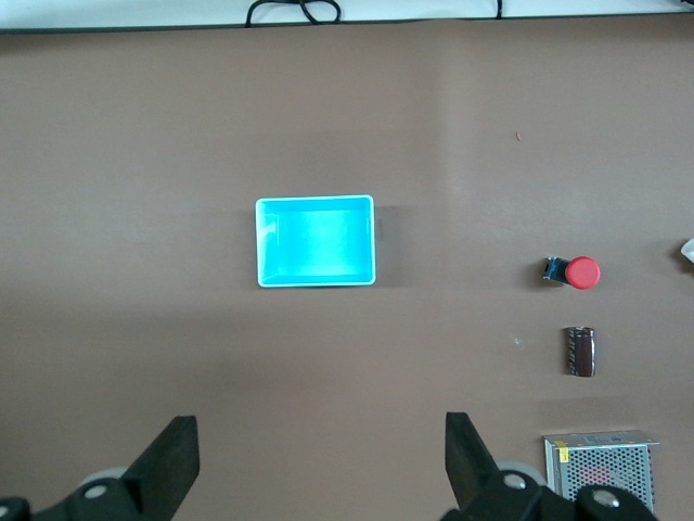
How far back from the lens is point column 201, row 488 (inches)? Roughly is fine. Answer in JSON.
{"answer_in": 23}
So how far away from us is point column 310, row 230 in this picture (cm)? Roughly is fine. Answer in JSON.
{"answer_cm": 58}
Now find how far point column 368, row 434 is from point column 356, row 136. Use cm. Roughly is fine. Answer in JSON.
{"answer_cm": 41}
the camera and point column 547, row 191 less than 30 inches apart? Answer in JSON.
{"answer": true}
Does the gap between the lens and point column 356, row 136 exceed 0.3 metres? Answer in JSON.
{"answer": true}
